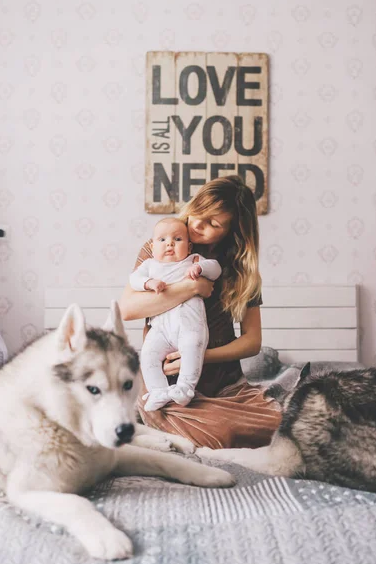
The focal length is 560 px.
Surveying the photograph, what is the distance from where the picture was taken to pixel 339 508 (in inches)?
40.1

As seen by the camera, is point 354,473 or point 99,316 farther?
point 99,316

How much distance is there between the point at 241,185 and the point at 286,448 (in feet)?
3.29

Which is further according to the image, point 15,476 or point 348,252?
point 348,252

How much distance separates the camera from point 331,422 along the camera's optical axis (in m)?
1.17

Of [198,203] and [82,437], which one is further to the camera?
[198,203]

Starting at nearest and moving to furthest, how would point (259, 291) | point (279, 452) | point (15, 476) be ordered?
point (15, 476)
point (279, 452)
point (259, 291)

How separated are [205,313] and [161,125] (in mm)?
2314

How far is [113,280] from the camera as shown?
147 inches

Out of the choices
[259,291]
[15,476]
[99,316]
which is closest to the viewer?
[15,476]

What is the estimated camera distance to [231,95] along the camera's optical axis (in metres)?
3.75

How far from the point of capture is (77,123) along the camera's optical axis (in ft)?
12.3

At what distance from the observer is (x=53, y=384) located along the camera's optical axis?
1.03 m

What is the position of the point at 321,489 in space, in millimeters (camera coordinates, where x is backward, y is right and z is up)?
(-1124, 271, -422)

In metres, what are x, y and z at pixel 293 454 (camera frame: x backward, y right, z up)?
(-1.25, 0.24, -0.39)

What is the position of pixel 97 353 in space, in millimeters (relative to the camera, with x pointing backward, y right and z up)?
(-1024, -167, -133)

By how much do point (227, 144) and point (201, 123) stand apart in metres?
0.22

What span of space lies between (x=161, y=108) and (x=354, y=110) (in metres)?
1.31

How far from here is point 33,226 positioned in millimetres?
3755

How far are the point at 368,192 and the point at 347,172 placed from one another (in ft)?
0.65

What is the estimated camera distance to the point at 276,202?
3774 millimetres

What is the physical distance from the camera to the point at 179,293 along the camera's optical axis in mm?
1686

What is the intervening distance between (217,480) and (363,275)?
2866 mm
